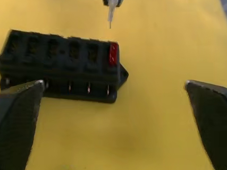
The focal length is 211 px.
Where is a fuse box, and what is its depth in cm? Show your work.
Pixel: (62, 67)
Endpoints: (58, 97), (65, 38)
Apparent size = √((65 - 58)² + (97 - 38)²) = 59 px
Physical size ≈ 4.6 cm
Distance = focal length · physical size / apparent size = 211 · 4.6 / 59 = 16.5 cm
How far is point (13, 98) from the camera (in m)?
0.07
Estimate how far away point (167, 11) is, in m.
0.24
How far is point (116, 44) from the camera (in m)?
0.16
